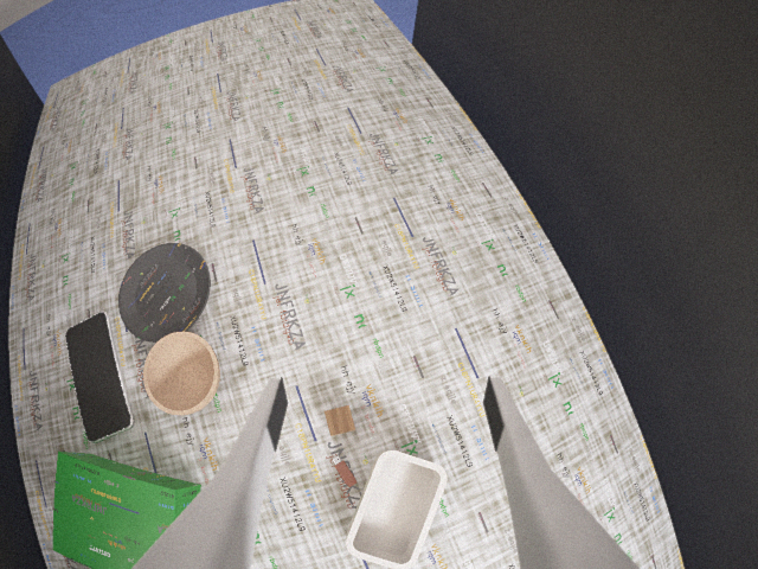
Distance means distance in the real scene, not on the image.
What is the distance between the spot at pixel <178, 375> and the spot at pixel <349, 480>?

Approximately 0.227 meters

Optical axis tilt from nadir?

Approximately 23°

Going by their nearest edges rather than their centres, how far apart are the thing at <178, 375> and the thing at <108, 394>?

Approximately 0.055 meters

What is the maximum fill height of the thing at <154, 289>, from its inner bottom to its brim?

Approximately 0.009 meters

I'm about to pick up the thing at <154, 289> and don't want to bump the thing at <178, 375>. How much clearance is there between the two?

Approximately 0.017 meters

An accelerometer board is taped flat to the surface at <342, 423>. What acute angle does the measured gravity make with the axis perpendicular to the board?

Approximately 0°

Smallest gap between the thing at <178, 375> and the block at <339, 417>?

Approximately 0.114 meters

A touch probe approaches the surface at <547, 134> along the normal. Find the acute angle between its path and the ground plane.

Approximately 0°

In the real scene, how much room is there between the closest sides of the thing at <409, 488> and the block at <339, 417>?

Approximately 0.036 meters

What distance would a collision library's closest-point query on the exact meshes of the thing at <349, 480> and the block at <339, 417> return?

Approximately 0.022 meters

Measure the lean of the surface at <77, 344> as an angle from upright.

Approximately 90°

